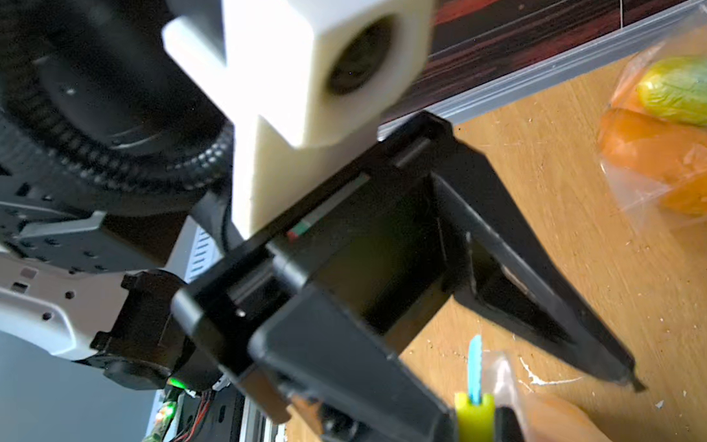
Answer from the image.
Which is farther away in this picture, point [306, 13] or point [390, 149]?

point [390, 149]

quick q: point [335, 61] under 51 millimetres from the cam?

no

Does point [23, 297] or point [420, 120] sit farther from the camera?

point [23, 297]

I need to know if point [571, 119] is closer than 800 millimetres to the camera.

yes

What's the camera's distance to point [696, 419]? Roughly is fine.

approx. 284 millimetres

